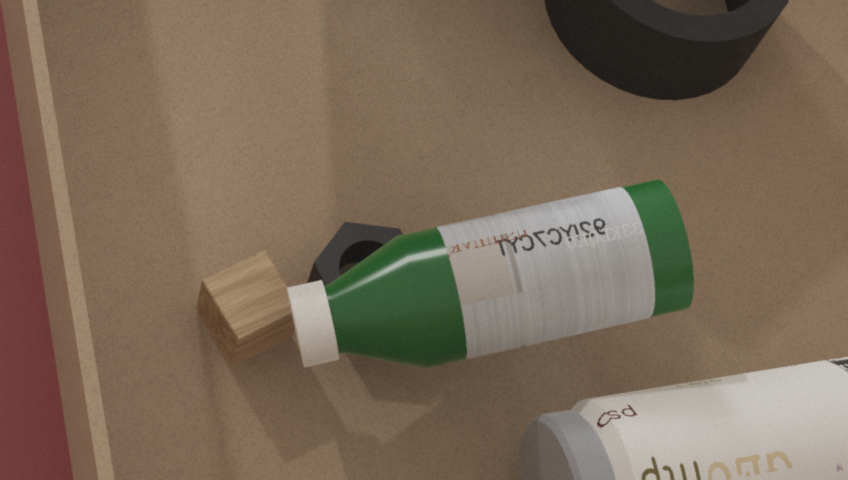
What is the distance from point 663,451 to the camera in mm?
561

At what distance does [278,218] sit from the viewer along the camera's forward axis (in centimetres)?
65.1

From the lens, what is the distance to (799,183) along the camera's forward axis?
0.712 metres

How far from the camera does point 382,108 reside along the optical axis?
68.4cm

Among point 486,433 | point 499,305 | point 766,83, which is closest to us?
point 499,305

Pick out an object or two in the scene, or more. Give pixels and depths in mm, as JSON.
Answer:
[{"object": "bottle", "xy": [504, 281], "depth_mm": 574}]

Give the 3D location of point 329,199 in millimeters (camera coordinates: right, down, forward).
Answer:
(-39, -17, 659)

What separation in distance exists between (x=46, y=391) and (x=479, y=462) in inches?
6.58

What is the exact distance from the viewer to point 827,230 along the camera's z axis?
704 millimetres

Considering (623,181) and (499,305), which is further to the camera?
(623,181)

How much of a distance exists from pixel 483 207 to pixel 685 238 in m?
0.116

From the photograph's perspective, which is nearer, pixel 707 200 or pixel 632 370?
pixel 632 370

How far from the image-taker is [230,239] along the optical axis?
642mm

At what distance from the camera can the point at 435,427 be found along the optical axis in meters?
0.624

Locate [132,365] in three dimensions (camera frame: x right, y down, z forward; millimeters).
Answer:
(-111, 48, 610)

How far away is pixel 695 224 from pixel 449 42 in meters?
0.134

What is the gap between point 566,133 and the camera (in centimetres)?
69.8

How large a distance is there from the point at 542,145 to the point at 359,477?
0.568 feet
